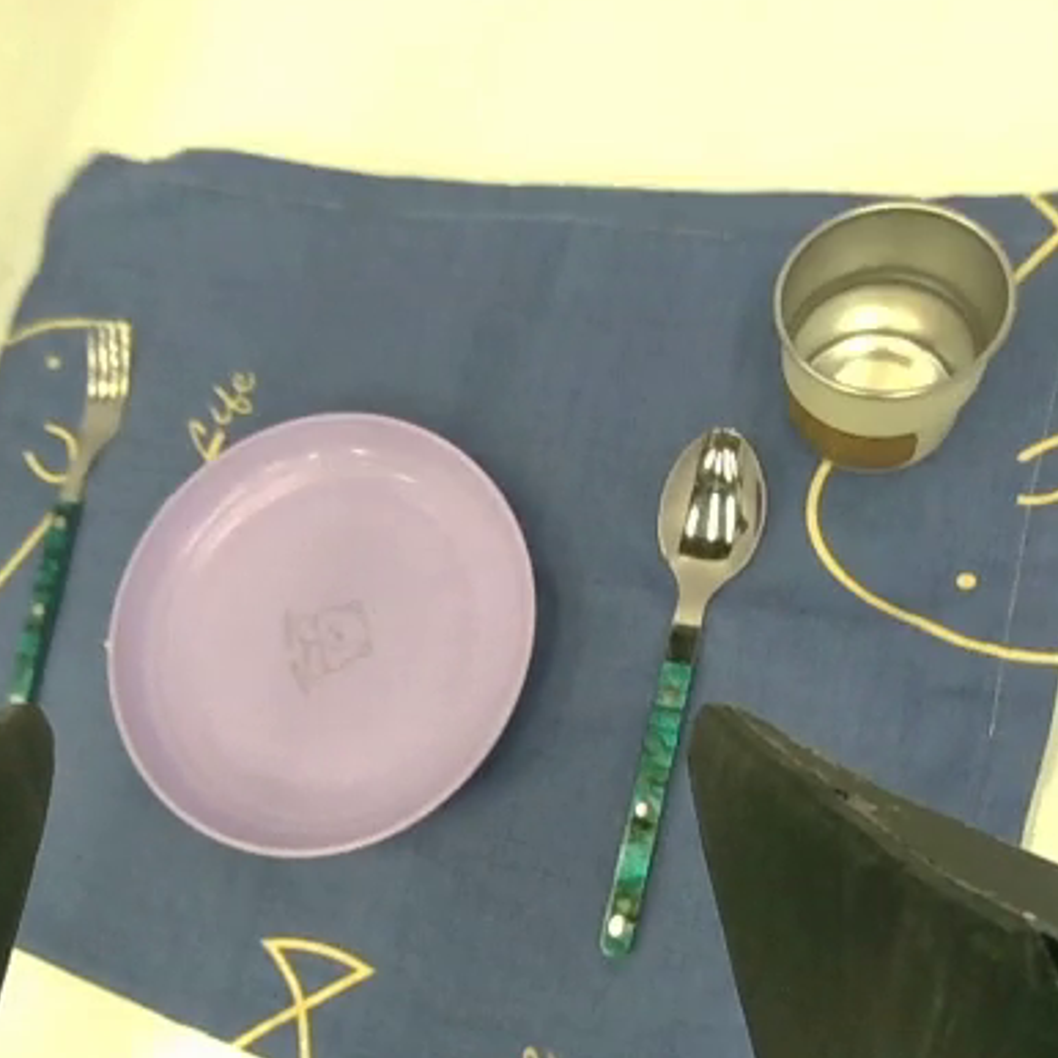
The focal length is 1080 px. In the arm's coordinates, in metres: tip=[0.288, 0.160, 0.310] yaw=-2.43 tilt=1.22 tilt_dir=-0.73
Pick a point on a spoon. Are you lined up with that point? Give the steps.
Spoon: at (714, 494)
Where the gripper would land if lowered vertically: (612, 867)
Error right in the image ≈ 0.051 m
Error up in the image ≈ 0.141 m
Image right, in the arm's axes = (cos(yaw), sin(yaw)) = (cos(-2.43), sin(-2.43)) = (-0.757, -0.653)
Image up, in the arm's axes = (-sin(yaw), cos(yaw)) = (0.653, -0.757)
Move = error right × image right + error up × image up = 0.051 × (-0.757, -0.653) + 0.141 × (0.653, -0.757) = (0.053, -0.140) m
Goal = tip + move = (0.288, 0.160) + (0.053, -0.140) = (0.341, 0.020) m
Length of the move = √(0.053² + (-0.140)²) = 0.150 m
Lined up (within 0.02 m)? 0.150 ≥ 0.02, so no
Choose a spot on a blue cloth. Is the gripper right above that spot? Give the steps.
Blue cloth: at (568, 330)
Where the gripper would land if lowered vertically: (612, 867)
Error right in the image ≈ -0.006 m
Error up in the image ≈ 0.241 m
Image right, in the arm's axes = (cos(yaw), sin(yaw)) = (cos(-2.43), sin(-2.43)) = (-0.757, -0.653)
Image up, in the arm's axes = (-sin(yaw), cos(yaw)) = (0.653, -0.757)
Move = error right × image right + error up × image up = -0.006 × (-0.757, -0.653) + 0.241 × (0.653, -0.757) = (0.162, -0.179) m
Goal = tip + move = (0.288, 0.160) + (0.162, -0.179) = (0.450, -0.019) m
Length of the move = √(0.162² + (-0.179)²) = 0.241 m
Lined up (within 0.02 m)? 0.241 ≥ 0.02, so no
